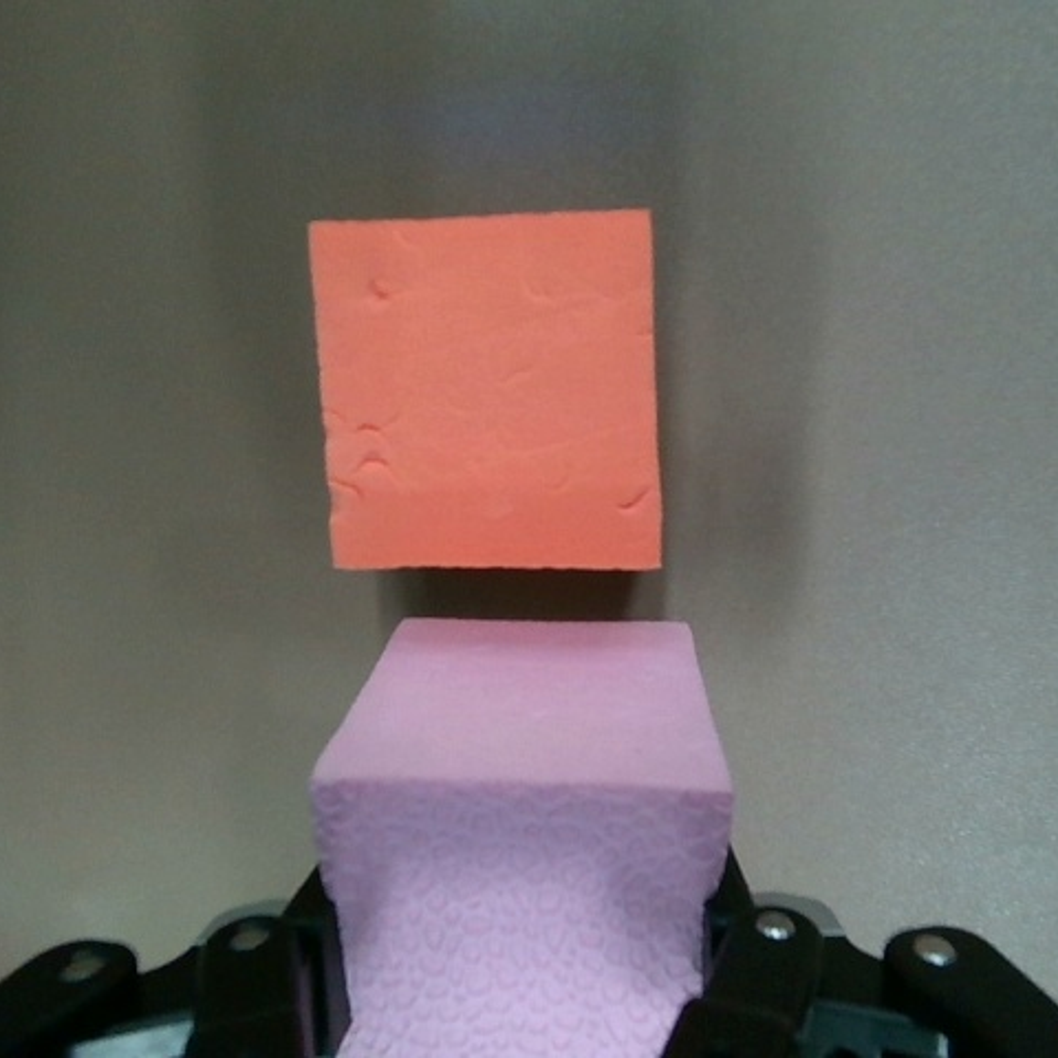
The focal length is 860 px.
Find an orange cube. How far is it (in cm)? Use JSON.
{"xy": [486, 342], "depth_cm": 15.3}
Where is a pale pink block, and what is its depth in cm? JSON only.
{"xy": [525, 794], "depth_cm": 12.1}
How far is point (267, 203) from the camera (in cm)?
21.9
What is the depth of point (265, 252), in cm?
22.1
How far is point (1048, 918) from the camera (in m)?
0.20
